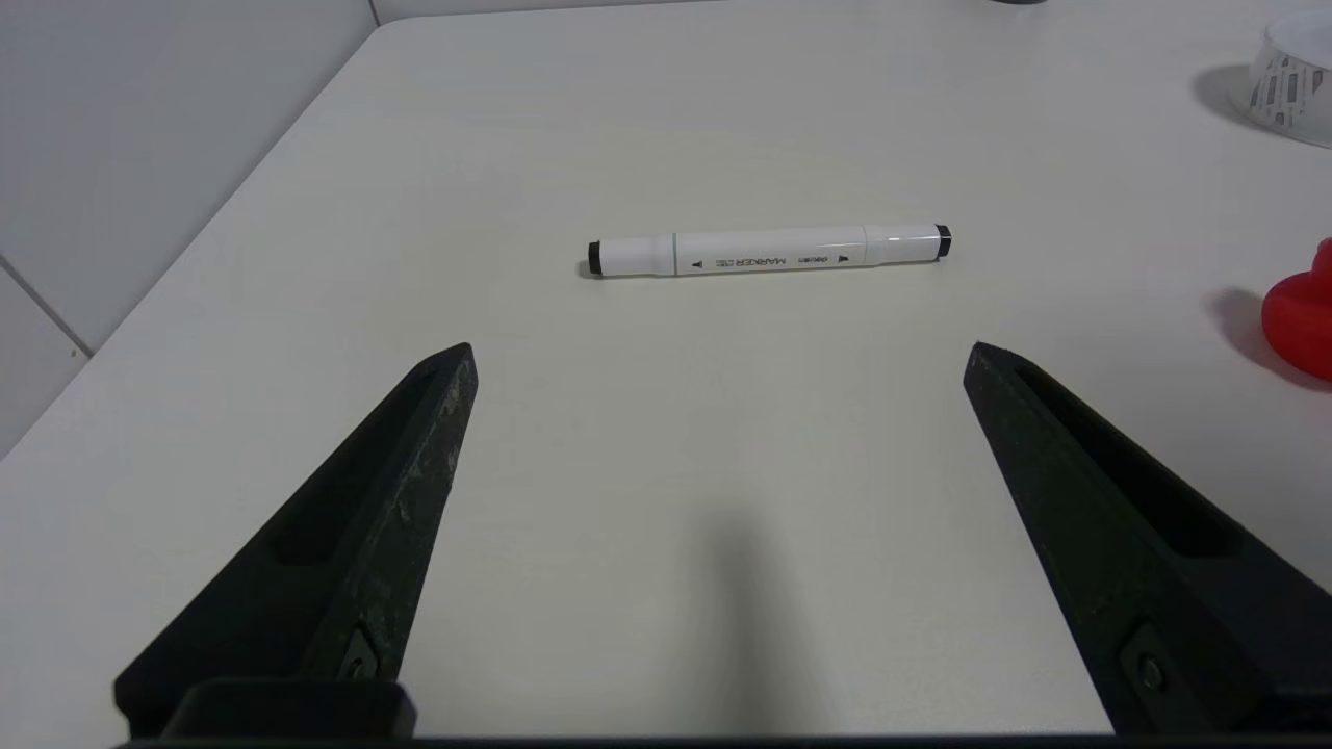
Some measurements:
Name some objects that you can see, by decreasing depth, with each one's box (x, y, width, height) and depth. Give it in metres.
1. white marker pen: [588, 225, 364, 52], 0.277 m
2. red plastic object: [1261, 237, 71, 145], 0.225 m
3. black object: [116, 343, 1216, 406], 0.069 m

